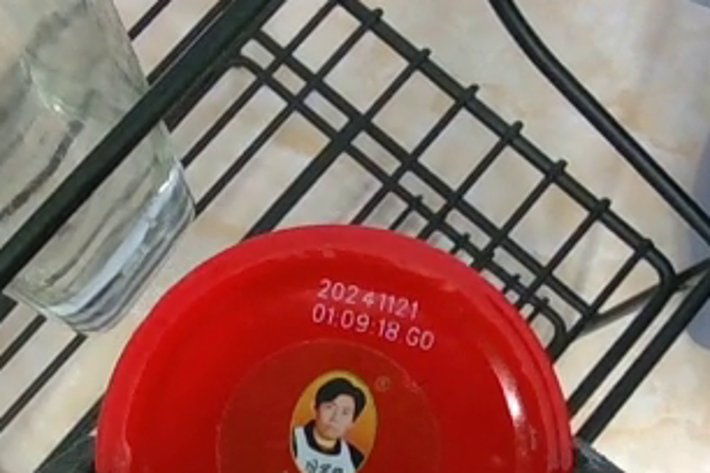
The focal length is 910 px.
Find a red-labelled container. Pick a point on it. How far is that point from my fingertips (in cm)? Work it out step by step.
Where the fingertips would meet: pixel (335, 459), depth: about 14.9 cm
Red-labelled container: pixel (335, 432), depth: about 12.1 cm
Forward = object depth - fingertip depth = 12.1 - 14.9 = -2.8 cm
Right of the fingertips: about 0.0 cm
Down from the fingertips: about -0.7 cm
Total distance = sqrt(forward^2 + right^2 + down^2) = sqrt((-2.8)^2 + 0.0^2 + (-0.7)^2) = 2.9 cm
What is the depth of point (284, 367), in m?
0.122
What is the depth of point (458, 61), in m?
0.423
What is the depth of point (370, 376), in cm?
12.2
